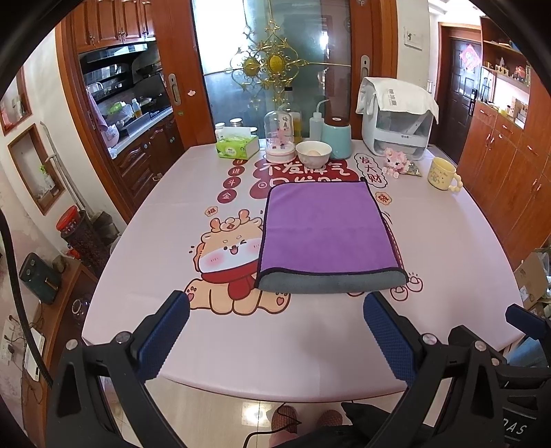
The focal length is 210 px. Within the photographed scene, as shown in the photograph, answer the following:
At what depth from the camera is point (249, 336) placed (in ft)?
1.071

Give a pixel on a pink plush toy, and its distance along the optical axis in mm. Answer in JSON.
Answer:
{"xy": [396, 164], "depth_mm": 578}

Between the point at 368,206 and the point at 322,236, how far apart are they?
0.550 feet

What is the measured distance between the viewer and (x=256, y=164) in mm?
697

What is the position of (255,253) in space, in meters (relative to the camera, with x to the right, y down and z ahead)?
(-0.040, 0.043, 0.444)

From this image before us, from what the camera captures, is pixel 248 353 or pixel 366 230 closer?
pixel 248 353

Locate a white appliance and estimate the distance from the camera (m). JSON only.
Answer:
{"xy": [398, 124], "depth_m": 0.593}

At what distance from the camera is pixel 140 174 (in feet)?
4.703

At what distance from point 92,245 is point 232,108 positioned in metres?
1.318

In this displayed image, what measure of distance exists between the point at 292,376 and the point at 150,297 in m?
0.324

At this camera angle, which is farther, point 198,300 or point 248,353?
point 198,300

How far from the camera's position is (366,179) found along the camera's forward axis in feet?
1.977

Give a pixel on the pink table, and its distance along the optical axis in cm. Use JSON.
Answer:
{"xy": [293, 338], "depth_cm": 31.9}

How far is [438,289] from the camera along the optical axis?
334mm

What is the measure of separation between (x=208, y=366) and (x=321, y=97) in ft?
3.094

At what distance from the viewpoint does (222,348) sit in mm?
313

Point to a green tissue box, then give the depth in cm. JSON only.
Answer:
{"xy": [238, 146], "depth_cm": 69.4}

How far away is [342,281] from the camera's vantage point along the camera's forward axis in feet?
1.217

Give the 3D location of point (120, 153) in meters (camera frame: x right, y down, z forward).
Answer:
(-1.114, -0.580, 1.151)

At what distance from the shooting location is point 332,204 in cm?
52.2

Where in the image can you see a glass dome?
(279, 138)

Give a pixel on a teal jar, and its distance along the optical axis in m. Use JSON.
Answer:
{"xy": [336, 138], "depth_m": 0.625}

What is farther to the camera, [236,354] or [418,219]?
[418,219]
